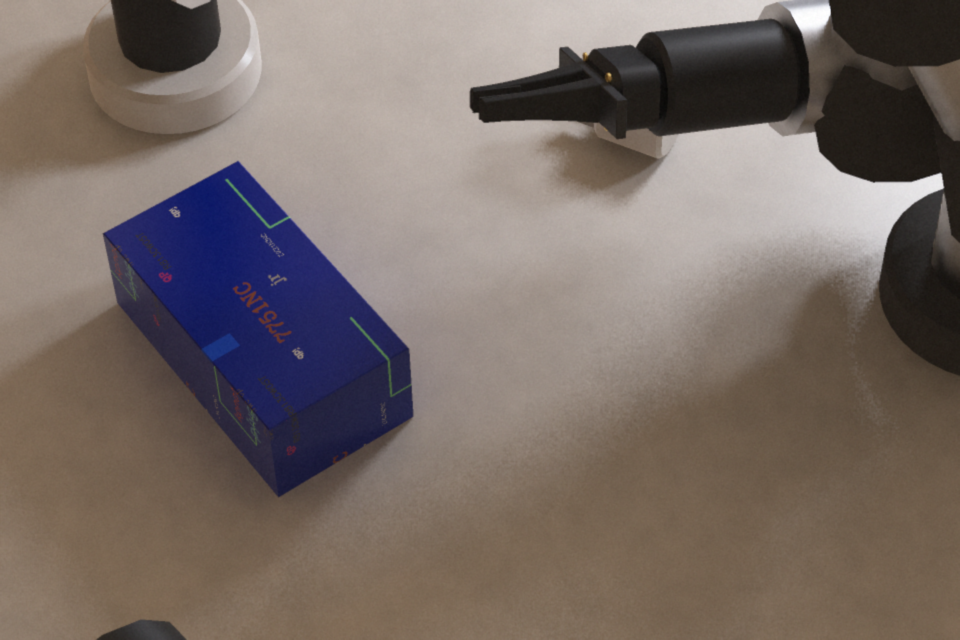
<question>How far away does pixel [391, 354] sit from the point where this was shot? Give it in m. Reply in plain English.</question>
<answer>Approximately 1.35 m.</answer>
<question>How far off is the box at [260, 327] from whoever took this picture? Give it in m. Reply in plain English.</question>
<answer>Estimated at 1.36 m.</answer>
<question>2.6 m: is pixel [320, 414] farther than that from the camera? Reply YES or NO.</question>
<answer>NO</answer>
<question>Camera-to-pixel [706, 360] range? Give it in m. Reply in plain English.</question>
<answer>Approximately 1.43 m.</answer>
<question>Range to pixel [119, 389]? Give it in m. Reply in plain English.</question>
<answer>Around 1.42 m.</answer>
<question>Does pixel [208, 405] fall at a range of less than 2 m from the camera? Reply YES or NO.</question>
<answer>YES</answer>
